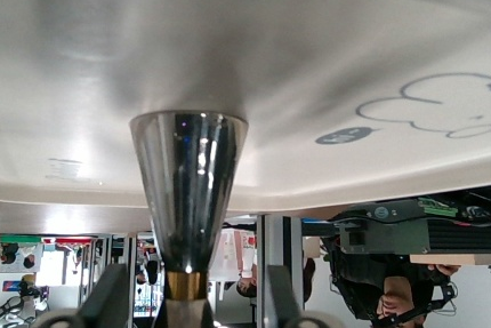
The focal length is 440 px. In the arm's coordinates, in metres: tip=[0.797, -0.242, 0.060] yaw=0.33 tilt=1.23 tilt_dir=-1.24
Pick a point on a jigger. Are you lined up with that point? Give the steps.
Jigger: pixel (187, 150)
Spot straight below the gripper: (195, 146)
Error right in the image ~ 0.001 m
Error up in the image ~ 0.043 m
Image right, in the arm's axes = (cos(yaw), sin(yaw)) = (cos(0.33), sin(0.33)) = (0.946, 0.324)
Image up, in the arm's axes = (-sin(yaw), cos(yaw)) = (-0.324, 0.946)
Move = error right * image right + error up * image up = 0.001 * (0.946, 0.324) + 0.043 * (-0.324, 0.946) = (-0.013, 0.041) m
Target = tip + move = (0.797, -0.242) + (-0.013, 0.041) = (0.784, -0.201) m
Length of the move = sqrt((-0.013)**2 + 0.041**2) = 0.043 m
Lined up (within 0.02 m)? 0.043 >= 0.02, so no
